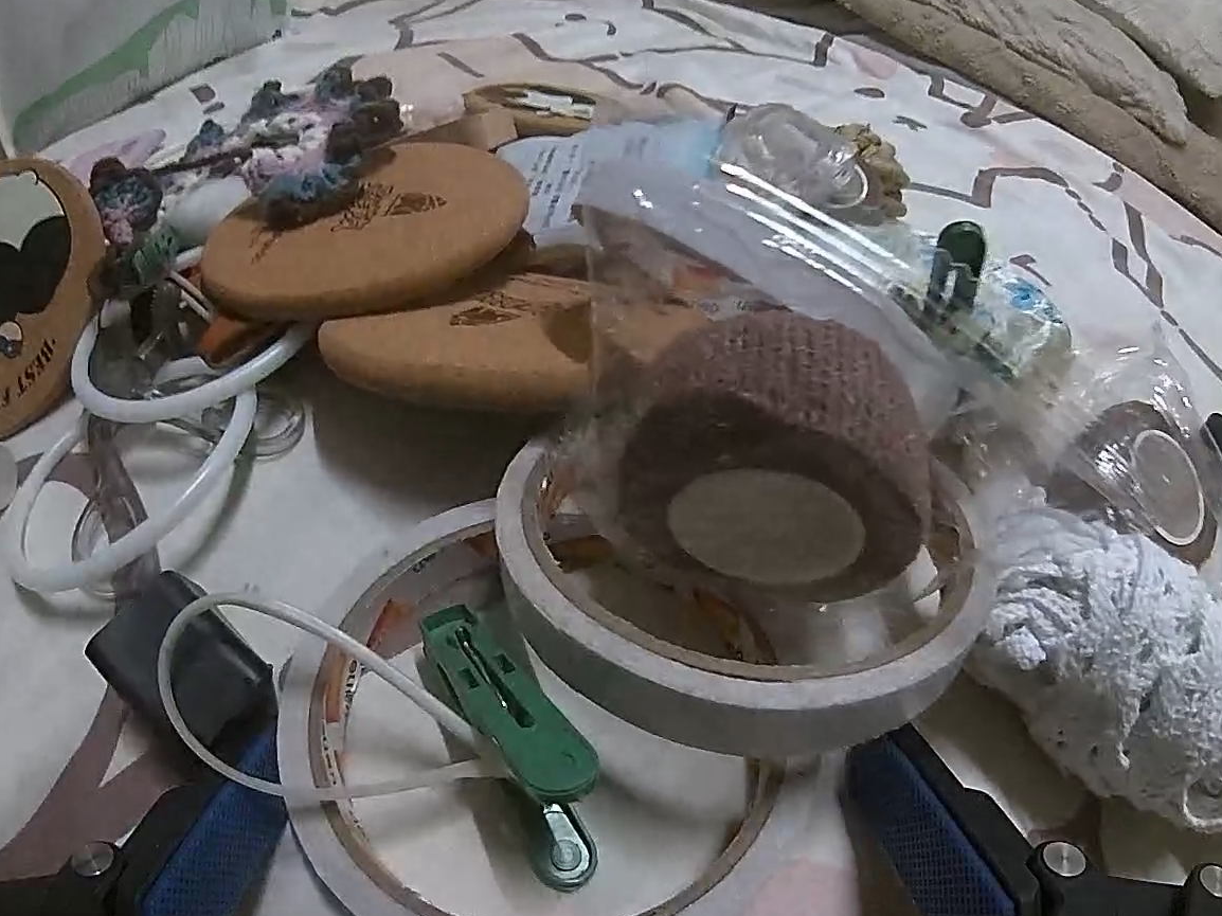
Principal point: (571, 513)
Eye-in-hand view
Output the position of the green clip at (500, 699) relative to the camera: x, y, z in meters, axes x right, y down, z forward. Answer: (-0.012, 0.025, 0.094)
